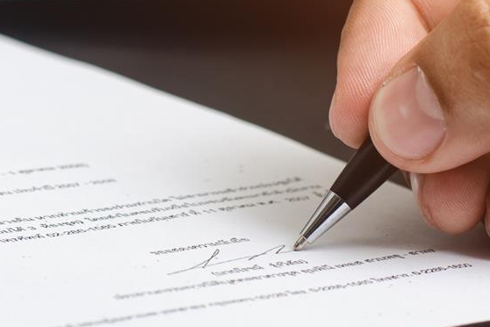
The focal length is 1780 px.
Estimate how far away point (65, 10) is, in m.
0.503
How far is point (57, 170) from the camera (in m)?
0.388
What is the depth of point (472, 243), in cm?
36.2
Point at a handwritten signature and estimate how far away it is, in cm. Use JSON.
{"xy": [236, 259], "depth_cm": 34.8}
